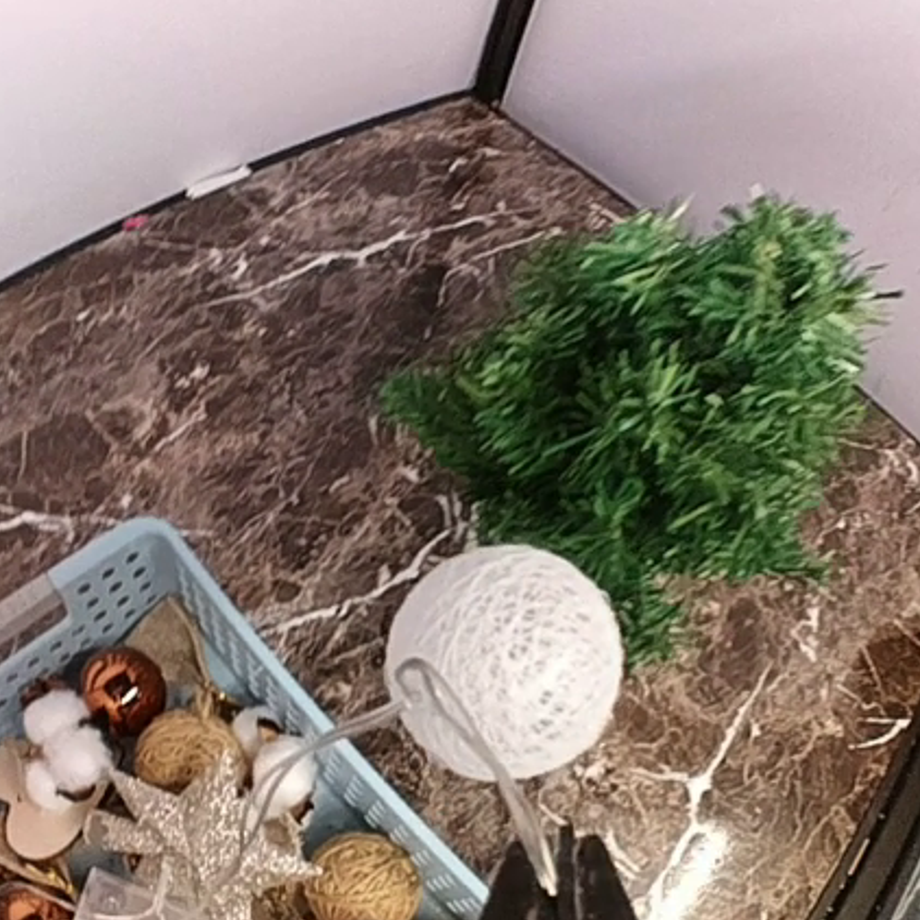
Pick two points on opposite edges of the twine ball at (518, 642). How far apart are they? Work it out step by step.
Physical size ≈ 3.6 cm
Edge pixels: (471, 714), (570, 565)
Size in pixels = √((570 - 471)² + (714 - 565)²) = 179 px
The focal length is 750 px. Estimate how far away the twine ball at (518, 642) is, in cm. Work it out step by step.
Distance from the camera = focal length · physical size / size in pixels = 750 · 3.6 / 179 = 15.1 cm
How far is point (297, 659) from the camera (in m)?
0.39
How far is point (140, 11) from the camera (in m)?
0.42
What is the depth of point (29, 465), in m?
0.40
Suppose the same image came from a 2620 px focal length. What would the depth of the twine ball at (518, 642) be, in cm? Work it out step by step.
Distance from the camera = focal length · physical size / size in pixels = 2620 · 3.6 / 179 = 52.7 cm
